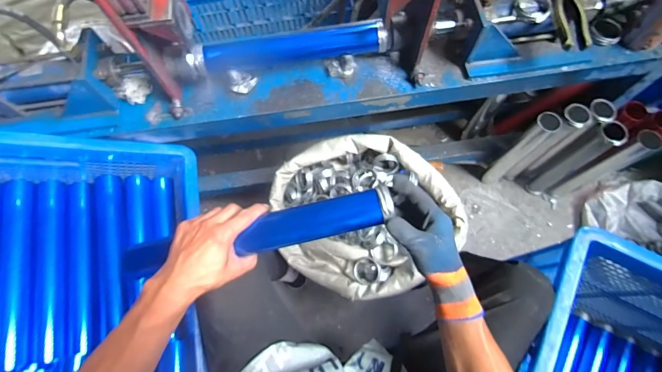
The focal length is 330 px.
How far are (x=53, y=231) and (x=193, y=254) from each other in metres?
0.519

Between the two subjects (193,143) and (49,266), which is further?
(193,143)

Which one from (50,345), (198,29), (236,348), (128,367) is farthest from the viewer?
(198,29)

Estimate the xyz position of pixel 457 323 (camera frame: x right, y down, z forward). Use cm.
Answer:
(16.0, 17.4, 42.2)

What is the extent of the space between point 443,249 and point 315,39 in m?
0.489

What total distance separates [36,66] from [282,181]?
49.5 centimetres

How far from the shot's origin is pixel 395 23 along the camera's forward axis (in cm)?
61.3

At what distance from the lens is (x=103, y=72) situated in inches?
23.80

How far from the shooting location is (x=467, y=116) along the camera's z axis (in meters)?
1.078

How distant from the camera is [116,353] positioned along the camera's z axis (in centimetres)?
35.8

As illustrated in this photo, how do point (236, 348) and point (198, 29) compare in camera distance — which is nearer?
point (236, 348)

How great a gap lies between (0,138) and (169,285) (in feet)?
1.564

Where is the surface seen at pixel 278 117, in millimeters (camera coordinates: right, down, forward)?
(-108, -140, 685)

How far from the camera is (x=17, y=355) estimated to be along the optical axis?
60.9 centimetres

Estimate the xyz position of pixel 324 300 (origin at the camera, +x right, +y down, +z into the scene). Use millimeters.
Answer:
(-19, 340, 992)

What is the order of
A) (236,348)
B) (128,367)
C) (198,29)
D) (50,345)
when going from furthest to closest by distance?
(198,29)
(50,345)
(236,348)
(128,367)

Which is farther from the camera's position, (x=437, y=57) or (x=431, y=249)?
(x=437, y=57)

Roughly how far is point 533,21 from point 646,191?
705 millimetres

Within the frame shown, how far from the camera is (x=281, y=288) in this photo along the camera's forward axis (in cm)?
100.2

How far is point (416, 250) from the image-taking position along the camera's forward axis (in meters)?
0.420

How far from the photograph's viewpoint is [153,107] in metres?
0.673

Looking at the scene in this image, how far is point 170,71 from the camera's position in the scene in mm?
627

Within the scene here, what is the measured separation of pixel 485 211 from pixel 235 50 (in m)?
0.868
